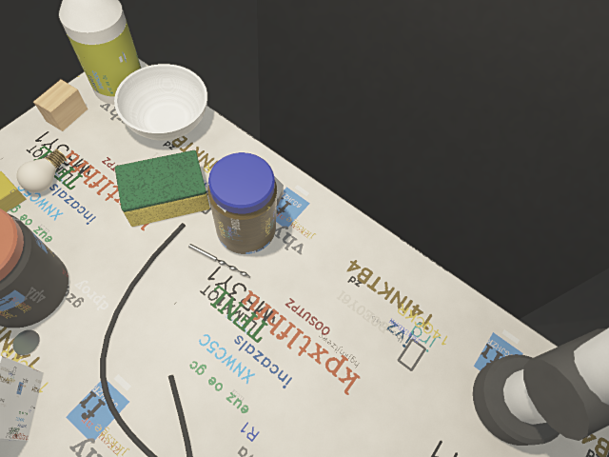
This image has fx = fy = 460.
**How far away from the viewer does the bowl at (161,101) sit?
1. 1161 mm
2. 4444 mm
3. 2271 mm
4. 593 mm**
4

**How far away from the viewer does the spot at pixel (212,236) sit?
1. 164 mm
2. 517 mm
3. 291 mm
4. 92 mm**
2

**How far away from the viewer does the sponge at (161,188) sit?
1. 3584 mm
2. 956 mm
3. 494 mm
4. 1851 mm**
3

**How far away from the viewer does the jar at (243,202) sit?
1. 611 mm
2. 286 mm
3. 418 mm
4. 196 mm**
3

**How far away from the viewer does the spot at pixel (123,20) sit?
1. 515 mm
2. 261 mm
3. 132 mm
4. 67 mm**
1

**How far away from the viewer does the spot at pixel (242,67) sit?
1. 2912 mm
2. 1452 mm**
2

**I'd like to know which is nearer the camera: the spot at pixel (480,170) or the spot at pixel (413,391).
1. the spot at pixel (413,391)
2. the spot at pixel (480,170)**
1

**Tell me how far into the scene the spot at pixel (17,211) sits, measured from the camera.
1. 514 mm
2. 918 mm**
1

